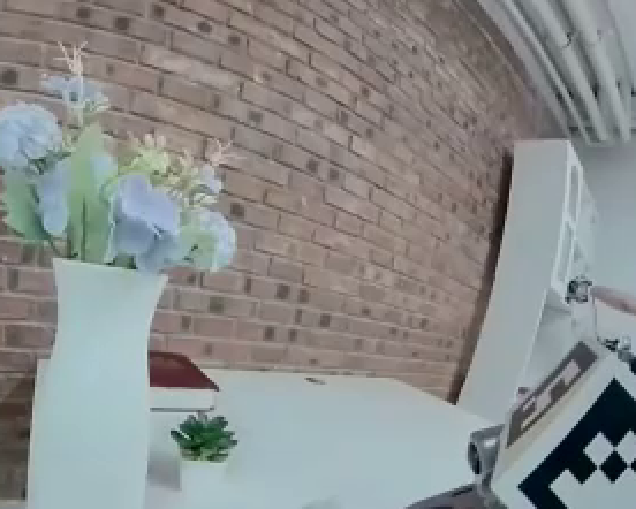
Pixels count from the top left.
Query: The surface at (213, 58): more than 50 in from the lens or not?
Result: no
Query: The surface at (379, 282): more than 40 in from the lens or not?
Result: yes
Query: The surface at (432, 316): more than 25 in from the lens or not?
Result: yes
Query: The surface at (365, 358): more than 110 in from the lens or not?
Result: no
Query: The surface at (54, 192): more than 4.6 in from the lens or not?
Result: yes
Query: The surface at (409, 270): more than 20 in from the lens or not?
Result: yes
